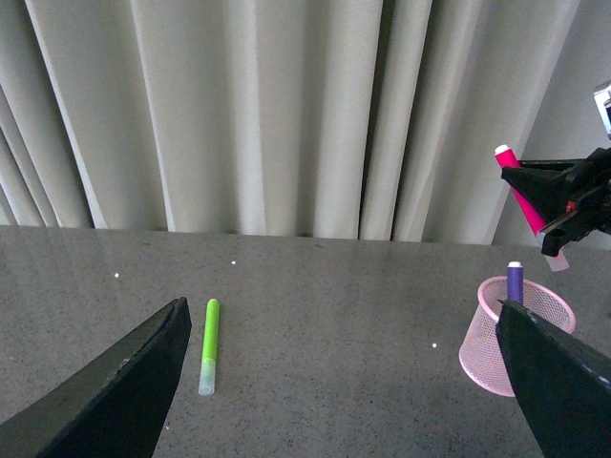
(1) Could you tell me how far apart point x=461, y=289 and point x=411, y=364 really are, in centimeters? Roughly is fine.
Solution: 18 cm
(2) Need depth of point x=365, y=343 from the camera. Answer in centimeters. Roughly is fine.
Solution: 46 cm
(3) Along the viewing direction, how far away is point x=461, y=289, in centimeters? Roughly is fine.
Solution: 56 cm
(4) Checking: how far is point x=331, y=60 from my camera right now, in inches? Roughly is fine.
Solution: 21 in
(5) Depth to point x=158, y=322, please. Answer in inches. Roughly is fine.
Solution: 3 in
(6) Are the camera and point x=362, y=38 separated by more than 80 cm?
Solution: No
